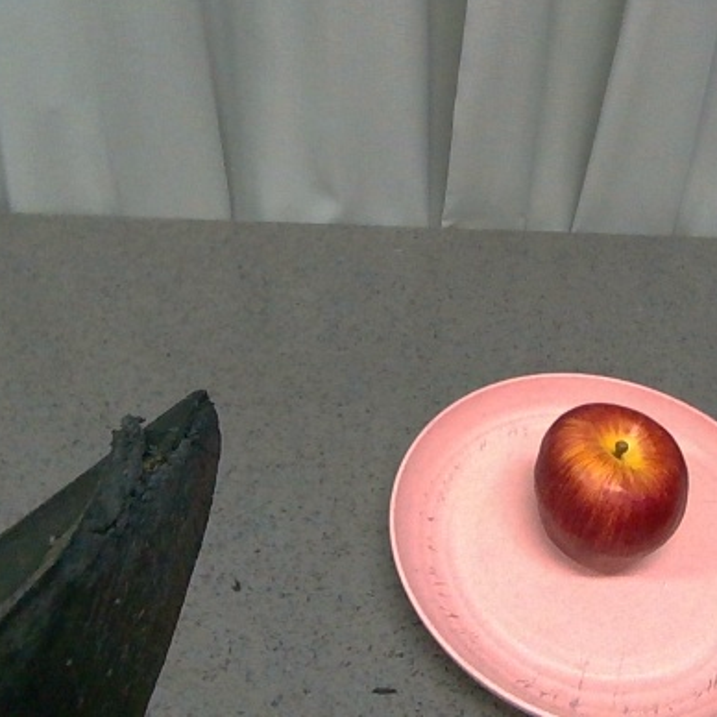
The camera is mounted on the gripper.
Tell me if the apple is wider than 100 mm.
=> no
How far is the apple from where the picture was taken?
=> about 362 mm
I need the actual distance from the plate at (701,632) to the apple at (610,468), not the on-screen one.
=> about 96 mm
